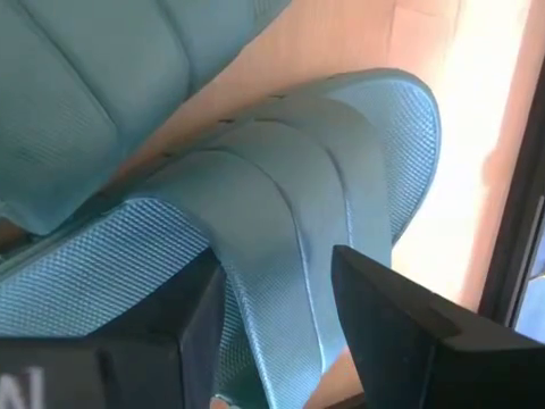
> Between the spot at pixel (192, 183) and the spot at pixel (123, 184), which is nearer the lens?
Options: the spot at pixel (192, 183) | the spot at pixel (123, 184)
the spot at pixel (192, 183)
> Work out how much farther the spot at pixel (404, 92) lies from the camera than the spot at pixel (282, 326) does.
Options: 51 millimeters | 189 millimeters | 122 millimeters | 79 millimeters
51 millimeters
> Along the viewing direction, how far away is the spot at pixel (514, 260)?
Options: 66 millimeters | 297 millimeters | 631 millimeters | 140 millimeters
297 millimeters
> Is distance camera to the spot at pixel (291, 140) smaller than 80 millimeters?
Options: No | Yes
No
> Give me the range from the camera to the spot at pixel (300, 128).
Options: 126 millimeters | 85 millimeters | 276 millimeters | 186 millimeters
126 millimeters
